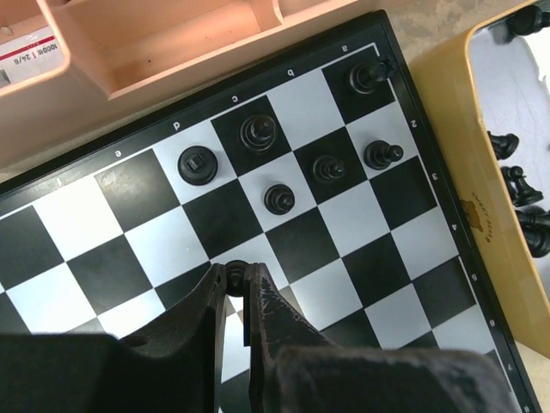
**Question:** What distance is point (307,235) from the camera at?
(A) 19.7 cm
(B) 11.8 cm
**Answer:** (A)

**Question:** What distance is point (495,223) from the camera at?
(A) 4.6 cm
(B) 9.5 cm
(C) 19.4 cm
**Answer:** (C)

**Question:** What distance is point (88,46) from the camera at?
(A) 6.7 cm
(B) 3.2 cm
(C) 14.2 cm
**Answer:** (C)

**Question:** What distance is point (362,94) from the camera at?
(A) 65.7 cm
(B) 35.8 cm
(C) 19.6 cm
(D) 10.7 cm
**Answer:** (C)

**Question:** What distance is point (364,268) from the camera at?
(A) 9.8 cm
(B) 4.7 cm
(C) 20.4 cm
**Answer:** (C)

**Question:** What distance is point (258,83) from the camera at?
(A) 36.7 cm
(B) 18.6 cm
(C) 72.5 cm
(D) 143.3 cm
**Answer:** (B)

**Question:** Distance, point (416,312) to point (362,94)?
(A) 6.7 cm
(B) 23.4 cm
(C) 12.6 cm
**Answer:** (C)

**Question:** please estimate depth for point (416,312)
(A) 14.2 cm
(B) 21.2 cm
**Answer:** (B)

